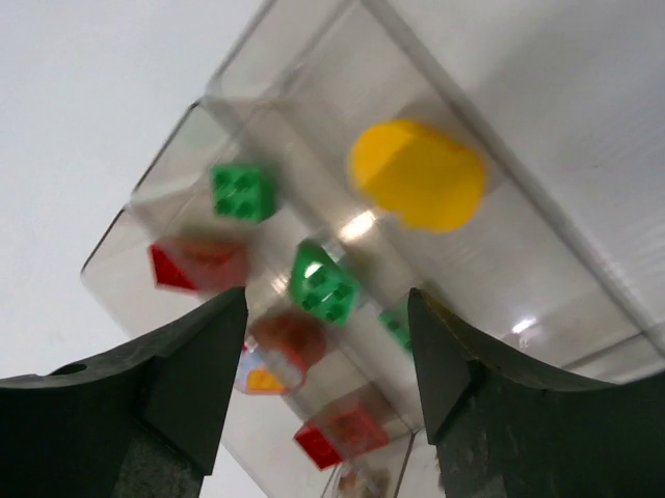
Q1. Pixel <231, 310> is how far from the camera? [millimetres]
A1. ~131 mm

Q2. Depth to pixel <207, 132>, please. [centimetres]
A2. ~22.4 cm

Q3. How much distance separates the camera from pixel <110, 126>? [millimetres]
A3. ~288 mm

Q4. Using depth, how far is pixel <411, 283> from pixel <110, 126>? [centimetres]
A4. ~23.7 cm

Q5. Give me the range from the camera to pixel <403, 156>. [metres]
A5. ~0.181 m

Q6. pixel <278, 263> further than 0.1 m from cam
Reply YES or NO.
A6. YES

